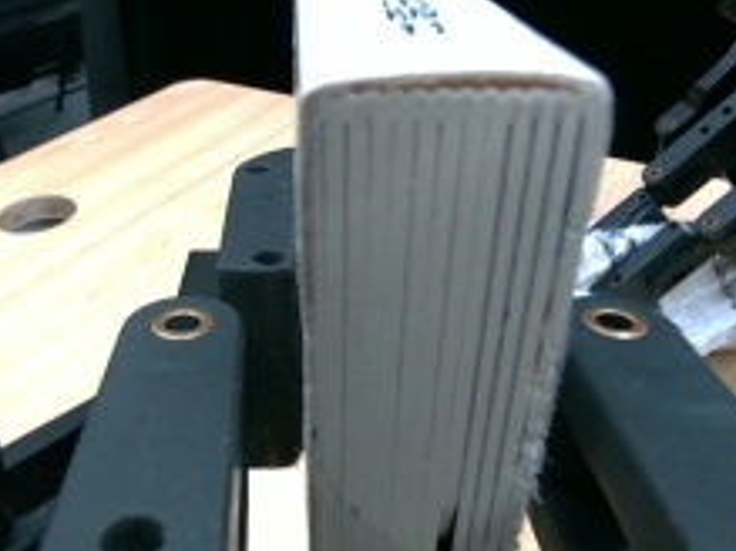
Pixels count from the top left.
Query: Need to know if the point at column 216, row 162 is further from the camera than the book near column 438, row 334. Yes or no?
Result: Yes.
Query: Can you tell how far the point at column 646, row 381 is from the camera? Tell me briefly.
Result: 0.070 m from the camera.
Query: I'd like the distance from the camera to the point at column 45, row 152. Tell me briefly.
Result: Around 0.522 m.
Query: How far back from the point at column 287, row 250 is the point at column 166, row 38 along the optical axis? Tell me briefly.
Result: 1.393 m, approximately.
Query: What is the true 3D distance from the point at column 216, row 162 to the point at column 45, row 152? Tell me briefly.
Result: approx 0.134 m
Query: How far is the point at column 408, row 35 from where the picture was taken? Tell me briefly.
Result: Approximately 0.061 m.
